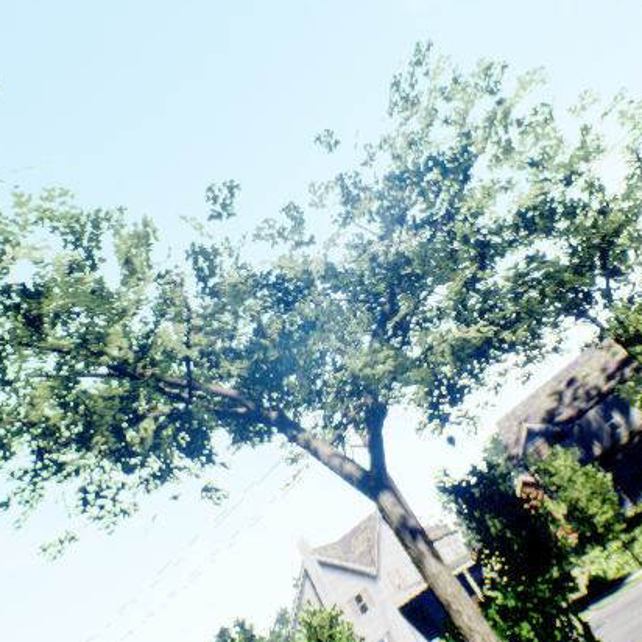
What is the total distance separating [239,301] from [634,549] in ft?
93.2

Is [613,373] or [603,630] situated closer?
[603,630]

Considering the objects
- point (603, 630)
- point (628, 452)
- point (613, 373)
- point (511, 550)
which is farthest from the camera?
point (613, 373)

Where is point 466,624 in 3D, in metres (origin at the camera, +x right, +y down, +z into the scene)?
(2.21, 4.52, 7.80)

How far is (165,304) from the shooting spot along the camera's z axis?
27.3 ft

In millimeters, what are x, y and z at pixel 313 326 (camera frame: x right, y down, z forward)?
(-152, 62, 11501)

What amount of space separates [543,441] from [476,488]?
27828mm

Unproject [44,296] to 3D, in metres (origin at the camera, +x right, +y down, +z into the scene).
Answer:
(-3.73, -0.36, 6.78)

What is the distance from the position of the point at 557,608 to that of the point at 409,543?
5.54 metres

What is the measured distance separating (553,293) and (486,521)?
924 inches

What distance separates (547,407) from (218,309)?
1657 inches

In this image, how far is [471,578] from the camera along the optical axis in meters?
43.8

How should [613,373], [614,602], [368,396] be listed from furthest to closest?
1. [613,373]
2. [614,602]
3. [368,396]

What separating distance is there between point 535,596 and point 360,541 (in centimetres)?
3937

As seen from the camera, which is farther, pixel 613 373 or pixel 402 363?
pixel 613 373

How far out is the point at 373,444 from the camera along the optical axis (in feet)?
31.8

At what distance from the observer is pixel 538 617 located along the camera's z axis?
1066cm

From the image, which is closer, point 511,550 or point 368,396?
point 368,396

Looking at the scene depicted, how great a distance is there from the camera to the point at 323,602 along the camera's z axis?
147 ft

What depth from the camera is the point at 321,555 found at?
45904 millimetres

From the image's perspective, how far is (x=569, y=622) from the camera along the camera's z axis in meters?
11.9

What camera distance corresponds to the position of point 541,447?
39.9 m

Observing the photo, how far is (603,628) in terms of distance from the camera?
757 inches
